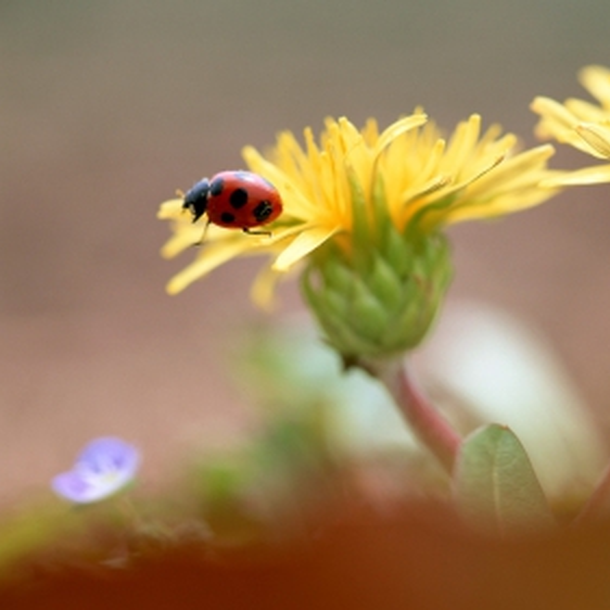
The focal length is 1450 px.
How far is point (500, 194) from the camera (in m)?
0.110
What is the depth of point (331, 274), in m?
0.108
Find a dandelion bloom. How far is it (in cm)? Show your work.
Location: (367, 192)
Opposite edges: (163, 248), (550, 148)
Span in the image = √((550 - 163)² + (248 - 148)²) = 400 px
Actual span ≈ 3.0 cm
Depth = focal length · actual span / span in the image = 1450 · 3.0 / 400 = 10.9 cm
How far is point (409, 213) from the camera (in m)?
0.108
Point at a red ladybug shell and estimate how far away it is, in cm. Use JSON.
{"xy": [235, 200], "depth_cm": 10.2}
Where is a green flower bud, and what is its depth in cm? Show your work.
Location: (378, 294)
Opposite edges: (318, 320), (450, 263)
Span in the image = √((450 - 318)² + (320 - 263)²) = 144 px
Actual span ≈ 1.1 cm
Depth = focal length · actual span / span in the image = 1450 · 1.1 / 144 = 11.1 cm
